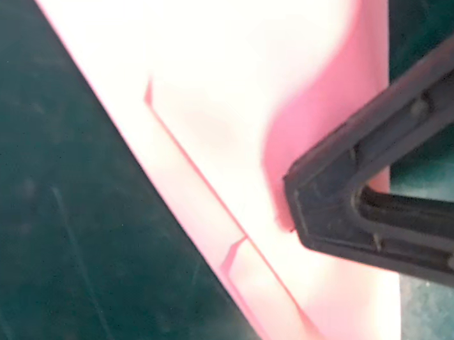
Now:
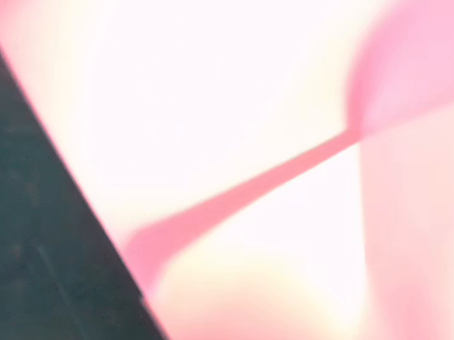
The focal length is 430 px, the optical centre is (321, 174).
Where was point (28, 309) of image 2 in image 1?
[32, 253]
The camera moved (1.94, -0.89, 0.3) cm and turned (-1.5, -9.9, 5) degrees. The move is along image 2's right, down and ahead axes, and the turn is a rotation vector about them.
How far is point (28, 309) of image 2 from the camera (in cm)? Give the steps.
Same point in image 1: (32, 253)
Lens distortion: small, but non-square pixels can throw off triangulation
Depth by eye ≈ 8.2 cm
